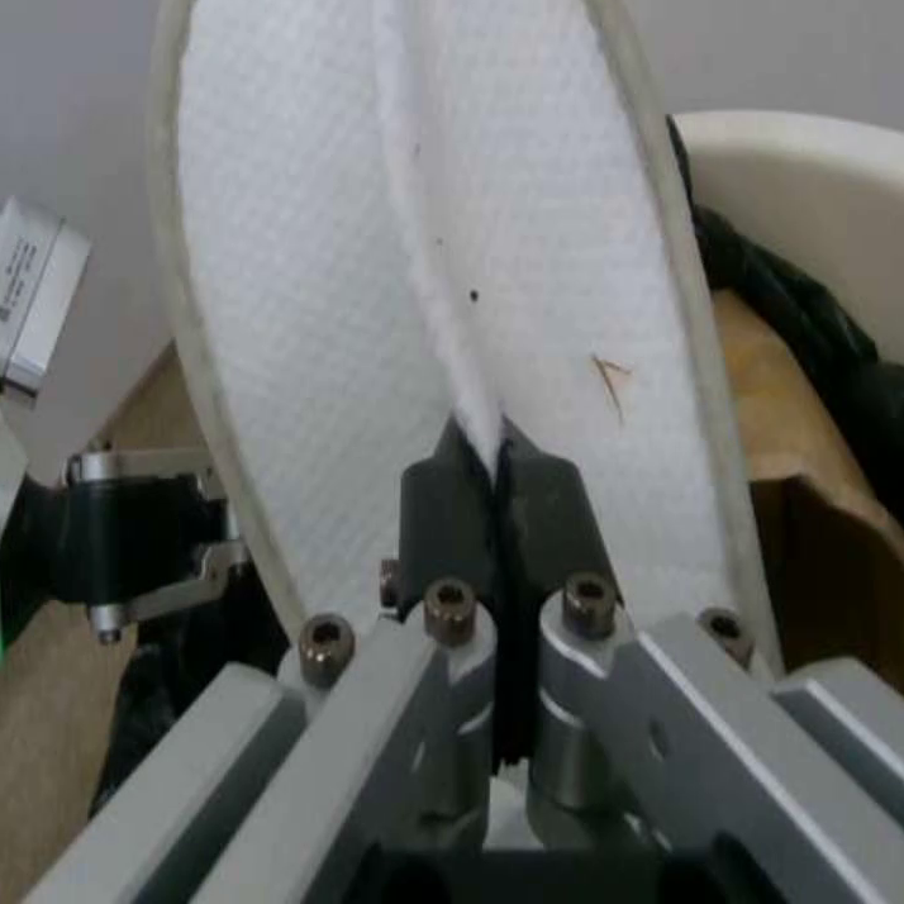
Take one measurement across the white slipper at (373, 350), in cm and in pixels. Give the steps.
True size ≈ 12.0 cm
Edges: (188, 386), (704, 287)
Size in the image = √((704 − 188)² + (386 − 287)²) = 525 px
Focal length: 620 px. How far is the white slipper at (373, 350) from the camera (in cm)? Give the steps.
Depth = focal length × true size / size in the image = 620 × 12.0 / 525 = 14.2 cm
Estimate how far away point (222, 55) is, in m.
0.136
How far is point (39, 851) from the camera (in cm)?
56.1
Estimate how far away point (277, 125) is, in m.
0.137
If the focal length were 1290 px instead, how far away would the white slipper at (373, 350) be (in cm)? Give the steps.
Depth = focal length × true size / size in the image = 1290 × 12.0 / 525 = 29.5 cm
